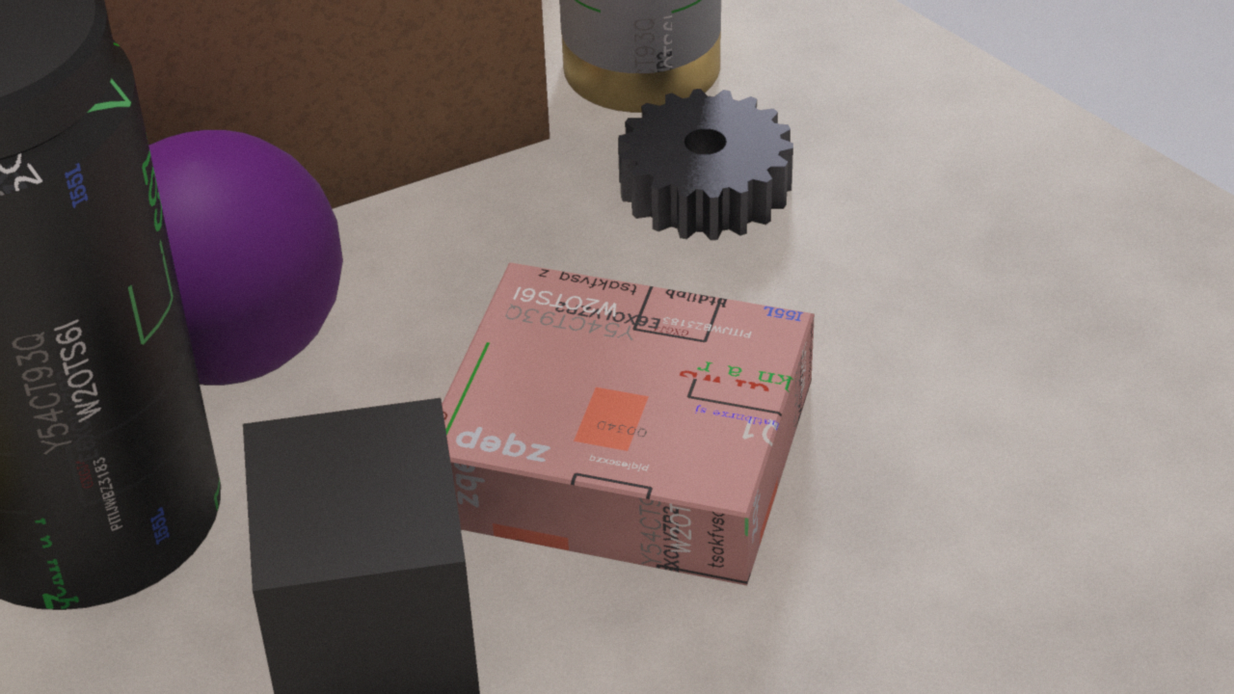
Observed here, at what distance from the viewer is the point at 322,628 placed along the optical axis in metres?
0.501

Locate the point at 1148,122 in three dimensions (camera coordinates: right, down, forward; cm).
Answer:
(40.2, -16.9, 171.4)

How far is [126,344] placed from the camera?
19.99 inches

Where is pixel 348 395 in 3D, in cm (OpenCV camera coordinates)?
(-7.2, 1.3, 61.0)

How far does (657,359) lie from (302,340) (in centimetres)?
9.4

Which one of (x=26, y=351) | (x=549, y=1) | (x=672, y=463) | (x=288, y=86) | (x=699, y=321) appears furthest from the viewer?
(x=549, y=1)

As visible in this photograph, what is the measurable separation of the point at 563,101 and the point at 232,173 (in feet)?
0.505

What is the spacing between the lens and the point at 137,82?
0.610 meters

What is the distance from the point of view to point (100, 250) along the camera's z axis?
0.488 m

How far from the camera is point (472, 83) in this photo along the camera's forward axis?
66.2 centimetres

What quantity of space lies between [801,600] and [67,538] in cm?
17.6

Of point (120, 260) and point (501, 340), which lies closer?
point (120, 260)

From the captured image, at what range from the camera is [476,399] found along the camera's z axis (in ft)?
1.872

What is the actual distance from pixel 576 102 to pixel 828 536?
0.632 feet

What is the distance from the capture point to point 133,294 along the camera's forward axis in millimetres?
503

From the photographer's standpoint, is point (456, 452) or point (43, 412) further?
point (456, 452)

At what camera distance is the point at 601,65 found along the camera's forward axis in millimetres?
689
